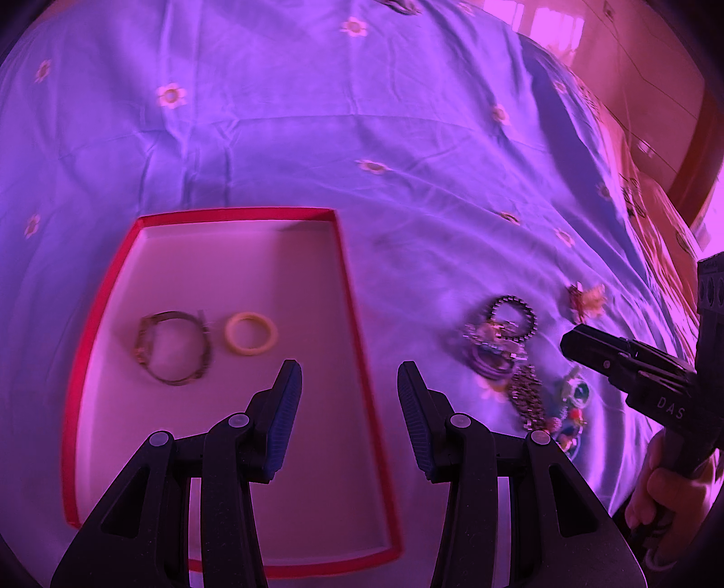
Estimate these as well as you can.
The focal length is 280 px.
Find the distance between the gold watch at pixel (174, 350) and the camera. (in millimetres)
Depth: 178 millimeters.
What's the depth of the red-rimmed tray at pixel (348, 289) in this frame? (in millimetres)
208 millimeters from the camera.
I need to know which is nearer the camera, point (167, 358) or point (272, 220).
Point (167, 358) is the nearer one.
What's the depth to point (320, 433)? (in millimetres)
The depth is 163 millimeters.
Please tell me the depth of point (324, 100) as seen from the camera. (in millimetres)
Its depth is about 362 millimeters.
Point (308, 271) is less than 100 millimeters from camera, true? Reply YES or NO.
NO
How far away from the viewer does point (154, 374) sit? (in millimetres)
Approximately 156 millimeters.
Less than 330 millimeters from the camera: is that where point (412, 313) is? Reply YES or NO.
YES
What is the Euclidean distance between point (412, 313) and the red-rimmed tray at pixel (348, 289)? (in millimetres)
Best guess: 62 millimeters.
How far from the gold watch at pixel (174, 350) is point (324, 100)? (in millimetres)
Looks like 408 millimeters.
